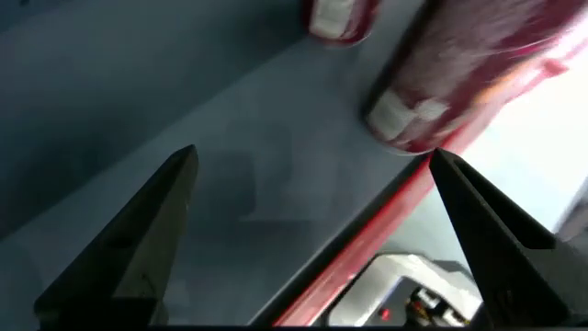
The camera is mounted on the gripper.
- How much more depth does point (x=261, y=146) have than point (x=256, y=291)? (in centimeters) A rough figure will do.
- 4 cm
- So which is further, point (x=20, y=263) or point (x=516, y=256)?
- point (x=20, y=263)
- What's the distance from my viewpoint to point (x=52, y=202)? (in centimeters) A rough figure will do.
- 19 cm
- I'm checking: point (x=543, y=45) further than 7.5 cm from the camera? Yes or no?
- yes
- Point (x=292, y=101) is how far from the camera? (in centimeters) A rough figure will do.
- 23 cm
